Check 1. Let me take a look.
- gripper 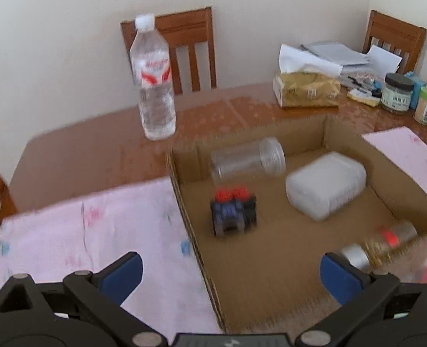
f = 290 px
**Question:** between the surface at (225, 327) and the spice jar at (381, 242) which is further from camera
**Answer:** the spice jar at (381, 242)

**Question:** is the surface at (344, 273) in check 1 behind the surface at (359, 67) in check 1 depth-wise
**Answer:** no

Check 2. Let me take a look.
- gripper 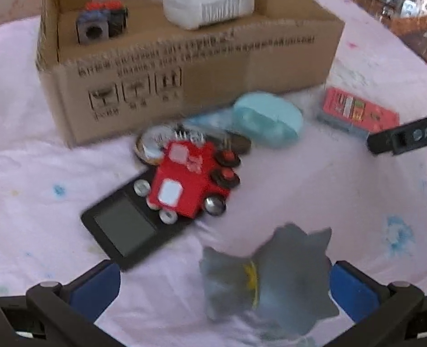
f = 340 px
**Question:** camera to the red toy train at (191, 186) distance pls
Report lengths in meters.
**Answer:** 0.192 meters

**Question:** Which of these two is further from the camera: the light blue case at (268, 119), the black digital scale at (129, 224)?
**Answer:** the light blue case

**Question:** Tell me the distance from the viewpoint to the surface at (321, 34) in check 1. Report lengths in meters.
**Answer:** 1.318 meters

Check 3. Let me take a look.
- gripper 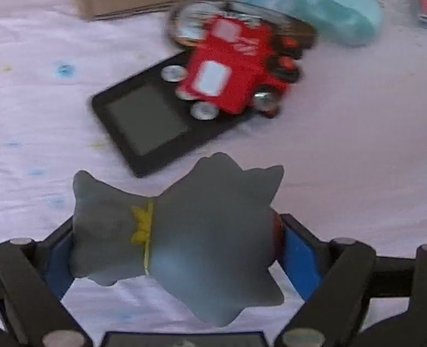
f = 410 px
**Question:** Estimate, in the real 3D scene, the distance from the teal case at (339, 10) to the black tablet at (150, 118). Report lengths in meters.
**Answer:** 0.128 meters

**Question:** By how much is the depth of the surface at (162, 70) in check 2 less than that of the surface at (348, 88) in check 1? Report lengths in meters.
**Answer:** 0.410 meters

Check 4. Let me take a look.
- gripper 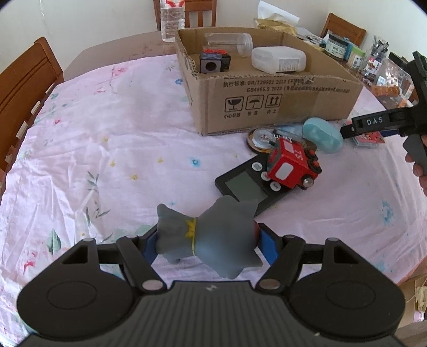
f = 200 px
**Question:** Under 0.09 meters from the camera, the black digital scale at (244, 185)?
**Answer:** no

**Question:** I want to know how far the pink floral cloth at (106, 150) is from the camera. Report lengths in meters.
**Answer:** 0.211 meters

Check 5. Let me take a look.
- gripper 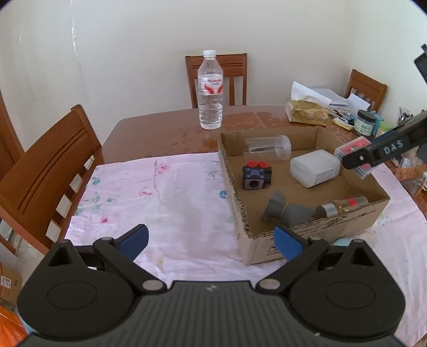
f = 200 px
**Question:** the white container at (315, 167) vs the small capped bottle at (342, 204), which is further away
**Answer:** the white container

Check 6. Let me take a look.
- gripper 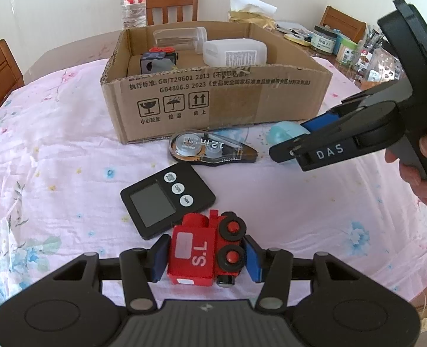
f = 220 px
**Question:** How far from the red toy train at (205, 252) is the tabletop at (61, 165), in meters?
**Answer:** 0.182 meters

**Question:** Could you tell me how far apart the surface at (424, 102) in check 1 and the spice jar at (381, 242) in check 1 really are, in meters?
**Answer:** 0.445 meters

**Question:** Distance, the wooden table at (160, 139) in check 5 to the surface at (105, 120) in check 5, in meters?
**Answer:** 1.045 meters

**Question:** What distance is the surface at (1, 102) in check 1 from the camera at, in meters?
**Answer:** 1.051 meters

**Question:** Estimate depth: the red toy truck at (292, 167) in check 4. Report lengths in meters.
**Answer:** 0.162 meters

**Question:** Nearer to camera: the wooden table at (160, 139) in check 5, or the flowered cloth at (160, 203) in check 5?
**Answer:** the flowered cloth

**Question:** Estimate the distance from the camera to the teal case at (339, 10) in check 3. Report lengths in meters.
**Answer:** 0.218 meters

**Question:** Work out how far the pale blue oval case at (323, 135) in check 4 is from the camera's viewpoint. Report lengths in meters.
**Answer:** 0.215 meters

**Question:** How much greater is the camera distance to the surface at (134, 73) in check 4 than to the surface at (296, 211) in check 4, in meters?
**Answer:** 0.138 meters

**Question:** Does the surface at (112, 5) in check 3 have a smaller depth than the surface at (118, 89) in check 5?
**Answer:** yes

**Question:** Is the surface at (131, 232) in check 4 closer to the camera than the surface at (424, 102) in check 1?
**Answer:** yes

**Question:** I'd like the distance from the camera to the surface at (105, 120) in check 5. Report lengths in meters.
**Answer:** 1.277 meters

